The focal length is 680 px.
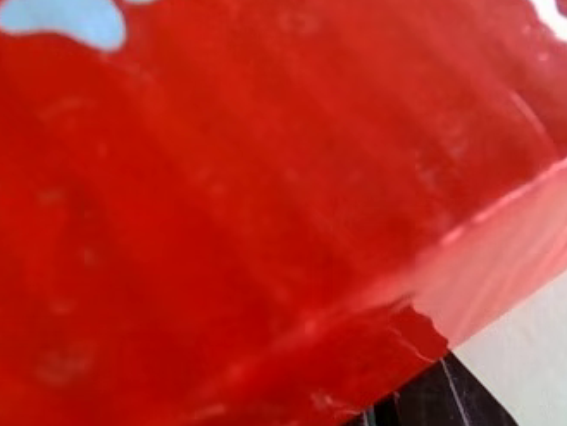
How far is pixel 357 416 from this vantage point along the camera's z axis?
0.067 m

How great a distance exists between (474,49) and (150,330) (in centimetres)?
3.8

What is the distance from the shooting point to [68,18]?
66 millimetres

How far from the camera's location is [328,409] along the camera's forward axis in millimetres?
63

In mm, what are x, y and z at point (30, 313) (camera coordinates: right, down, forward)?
(-21, 8, 57)

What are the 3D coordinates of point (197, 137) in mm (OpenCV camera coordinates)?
(-8, -7, 63)

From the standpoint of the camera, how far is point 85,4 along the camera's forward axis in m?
0.066

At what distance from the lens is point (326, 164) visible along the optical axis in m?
0.062

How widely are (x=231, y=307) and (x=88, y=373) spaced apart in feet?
0.042

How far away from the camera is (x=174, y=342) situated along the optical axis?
56mm

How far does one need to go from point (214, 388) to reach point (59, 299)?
0.050 feet

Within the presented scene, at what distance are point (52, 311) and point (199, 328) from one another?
0.012 meters

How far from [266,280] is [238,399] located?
10mm

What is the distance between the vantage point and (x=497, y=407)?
7.0 cm

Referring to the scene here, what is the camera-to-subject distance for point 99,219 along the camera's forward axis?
0.061 m

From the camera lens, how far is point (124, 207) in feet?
0.200

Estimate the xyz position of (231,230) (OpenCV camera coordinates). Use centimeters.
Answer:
(-0.5, 0.2, 6.0)
